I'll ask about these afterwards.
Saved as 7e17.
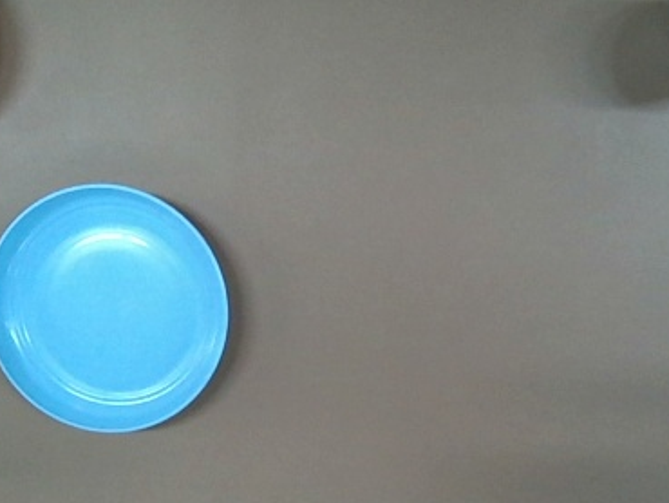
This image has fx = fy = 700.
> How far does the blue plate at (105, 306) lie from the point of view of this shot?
0.568 m.
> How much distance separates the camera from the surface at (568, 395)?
0.558 m.
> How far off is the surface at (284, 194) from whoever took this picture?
0.561 m.
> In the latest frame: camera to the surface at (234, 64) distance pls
0.559 m.
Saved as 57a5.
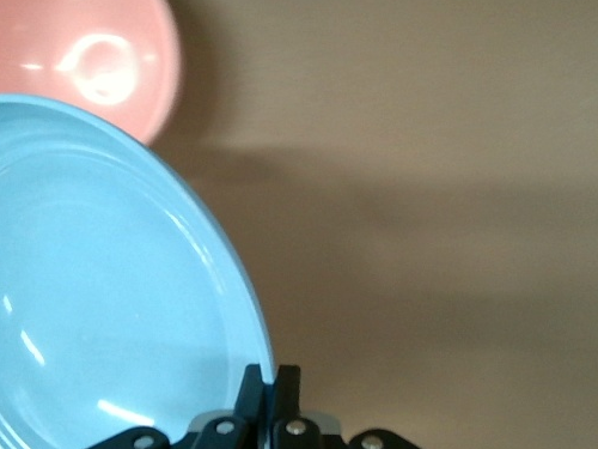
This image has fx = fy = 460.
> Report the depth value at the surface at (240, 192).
0.314 m.
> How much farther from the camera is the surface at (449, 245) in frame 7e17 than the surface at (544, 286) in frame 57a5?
0.253 m.
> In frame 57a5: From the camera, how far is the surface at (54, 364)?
0.213 m.
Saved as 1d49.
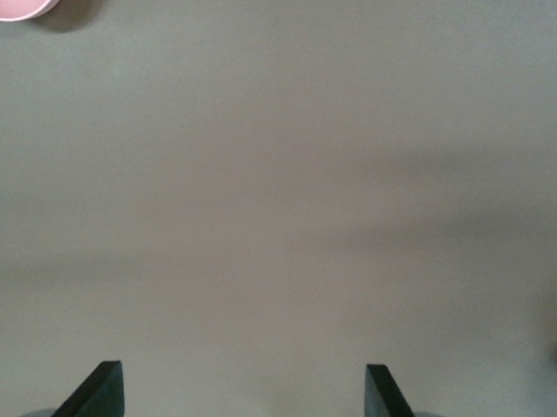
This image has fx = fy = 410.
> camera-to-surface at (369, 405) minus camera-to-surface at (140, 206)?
-0.401 m.
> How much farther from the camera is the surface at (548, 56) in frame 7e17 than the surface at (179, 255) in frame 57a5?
0.366 m.
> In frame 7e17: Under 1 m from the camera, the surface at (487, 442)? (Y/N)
Y.
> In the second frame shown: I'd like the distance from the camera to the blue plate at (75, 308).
0.204 m.
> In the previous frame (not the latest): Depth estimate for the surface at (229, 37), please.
0.296 m.
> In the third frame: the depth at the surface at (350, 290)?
0.574 m.
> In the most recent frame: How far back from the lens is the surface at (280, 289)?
0.575 m.
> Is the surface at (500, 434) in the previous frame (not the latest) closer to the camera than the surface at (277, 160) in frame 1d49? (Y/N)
Y.
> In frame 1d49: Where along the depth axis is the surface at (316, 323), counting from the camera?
0.590 m.
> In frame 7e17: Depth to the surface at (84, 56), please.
0.564 m.
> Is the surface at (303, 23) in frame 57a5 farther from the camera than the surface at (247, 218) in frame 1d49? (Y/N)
N.
